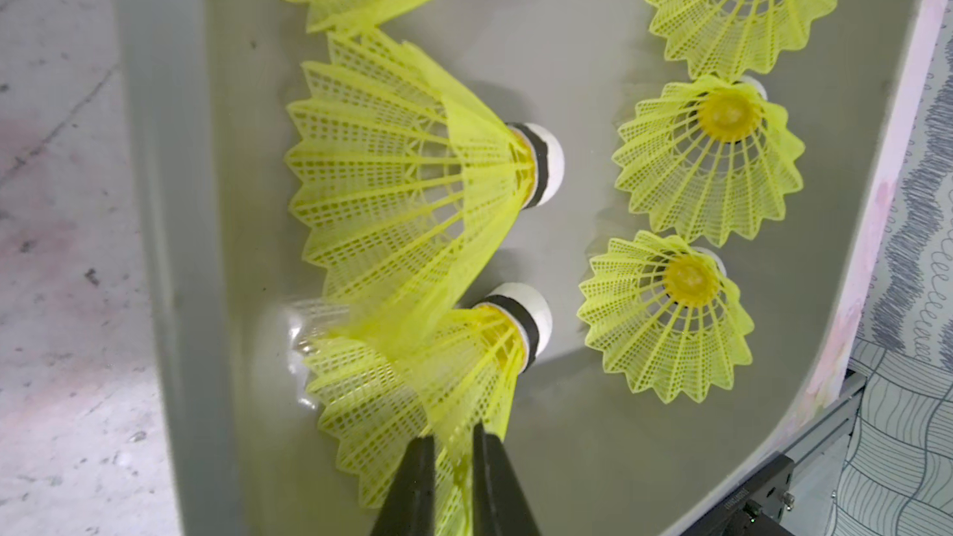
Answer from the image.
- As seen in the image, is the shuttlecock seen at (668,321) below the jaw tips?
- No.
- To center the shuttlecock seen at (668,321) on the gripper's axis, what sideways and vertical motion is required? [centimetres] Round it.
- You'd move 10 centimetres to the right and 4 centimetres down.
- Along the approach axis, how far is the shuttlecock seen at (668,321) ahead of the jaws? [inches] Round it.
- Around 4 inches forward.
